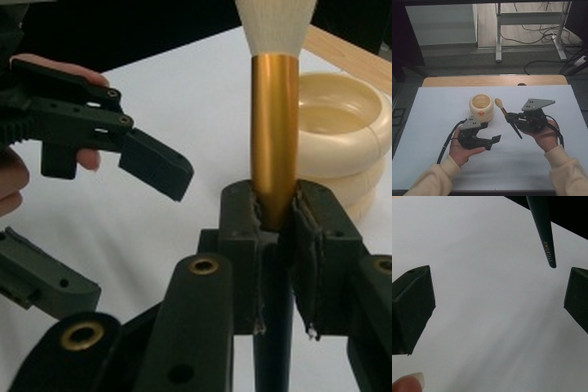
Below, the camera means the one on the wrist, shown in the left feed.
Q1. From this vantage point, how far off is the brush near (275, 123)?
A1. 0.091 m

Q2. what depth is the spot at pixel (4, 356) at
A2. 0.257 m

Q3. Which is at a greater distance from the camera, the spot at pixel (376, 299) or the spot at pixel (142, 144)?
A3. the spot at pixel (142, 144)

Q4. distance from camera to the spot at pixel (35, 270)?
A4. 0.124 m

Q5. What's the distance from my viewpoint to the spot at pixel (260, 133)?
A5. 0.093 m

